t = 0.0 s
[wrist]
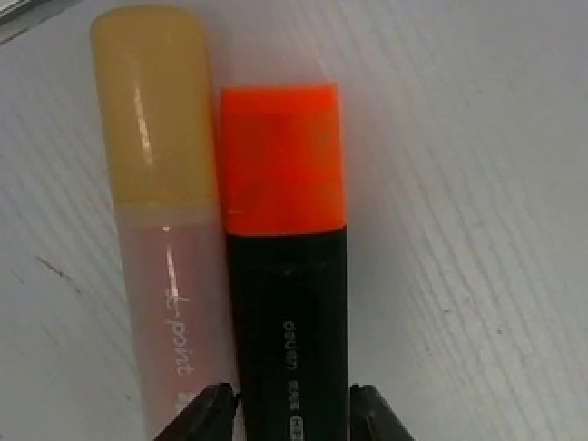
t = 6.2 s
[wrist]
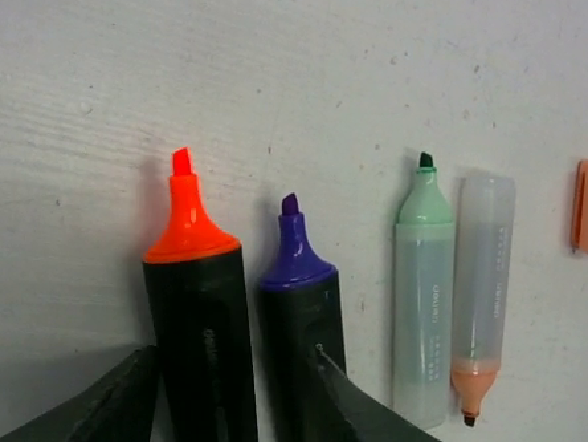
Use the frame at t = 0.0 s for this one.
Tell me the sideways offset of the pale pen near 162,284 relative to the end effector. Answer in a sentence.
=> The side offset from the fingertips to the pale pen near 162,284 works out to 0.031 metres to the left.
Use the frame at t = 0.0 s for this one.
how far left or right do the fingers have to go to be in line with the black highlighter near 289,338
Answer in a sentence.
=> Taken left-right from the claw, the black highlighter near 289,338 is located 0.003 metres to the left.
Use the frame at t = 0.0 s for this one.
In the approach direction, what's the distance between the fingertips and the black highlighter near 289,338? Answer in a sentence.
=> The along-axis distance from the fingertips to the black highlighter near 289,338 works out to 0.019 metres.
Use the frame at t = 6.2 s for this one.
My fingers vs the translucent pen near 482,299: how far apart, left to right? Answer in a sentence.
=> With respect to the gripper tips, the lateral displacement of the translucent pen near 482,299 is 0.095 metres to the right.
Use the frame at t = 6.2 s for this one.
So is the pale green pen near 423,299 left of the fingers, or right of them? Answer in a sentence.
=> Compared with the jaws, the pale green pen near 423,299 is off to the right.
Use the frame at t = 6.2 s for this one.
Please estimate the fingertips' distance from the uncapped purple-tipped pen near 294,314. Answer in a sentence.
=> The gap from the gripper tips to the uncapped purple-tipped pen near 294,314 is around 0.024 metres.
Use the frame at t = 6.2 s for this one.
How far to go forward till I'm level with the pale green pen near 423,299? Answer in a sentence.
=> Ignoring sideways offset, the pale green pen near 423,299 is ahead of the fingertips along the approach axis by 0.037 metres.
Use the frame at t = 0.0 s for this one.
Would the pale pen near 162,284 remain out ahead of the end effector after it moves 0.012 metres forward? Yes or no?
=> yes
